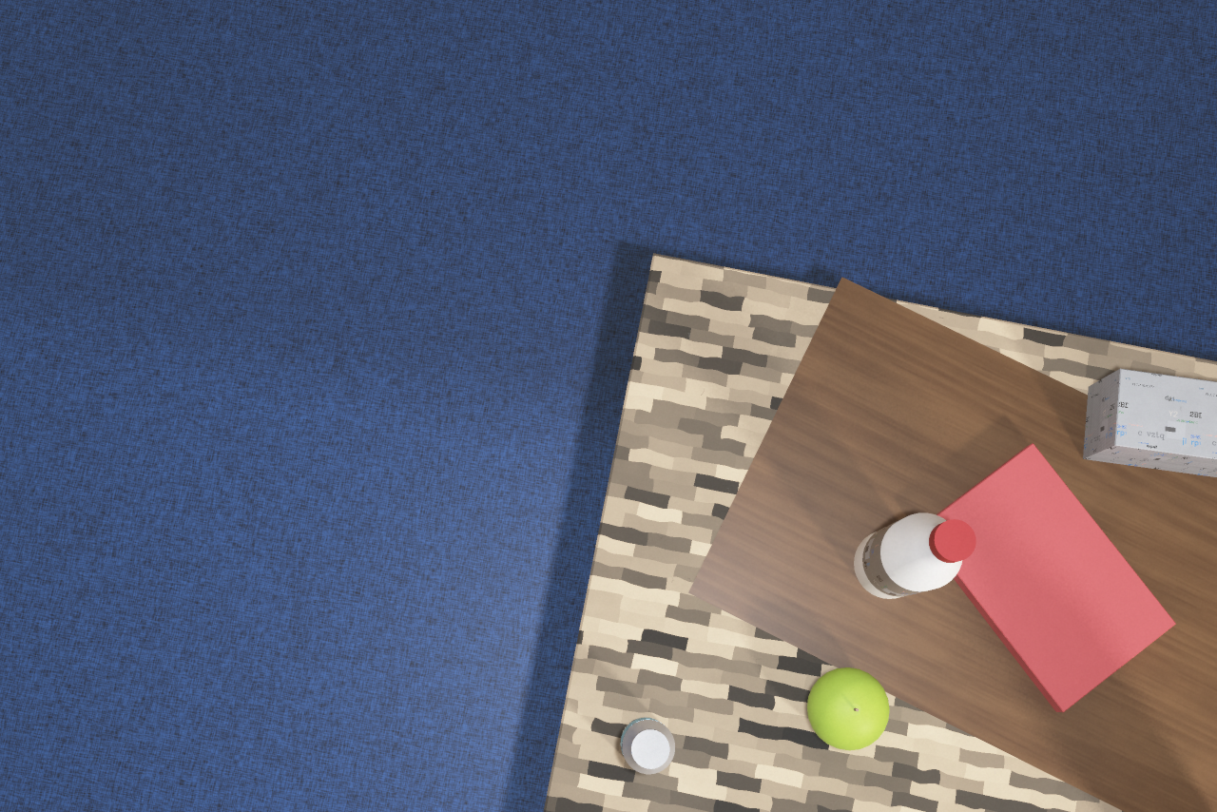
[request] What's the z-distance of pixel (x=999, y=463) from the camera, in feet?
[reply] Approximately 4.1 feet
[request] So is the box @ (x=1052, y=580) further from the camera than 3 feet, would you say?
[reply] Yes
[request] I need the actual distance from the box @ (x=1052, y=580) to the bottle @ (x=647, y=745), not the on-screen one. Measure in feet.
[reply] Approximately 1.3 feet
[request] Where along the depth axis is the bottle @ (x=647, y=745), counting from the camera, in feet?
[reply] Approximately 3.6 feet
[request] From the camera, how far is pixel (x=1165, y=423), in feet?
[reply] Approximately 3.9 feet
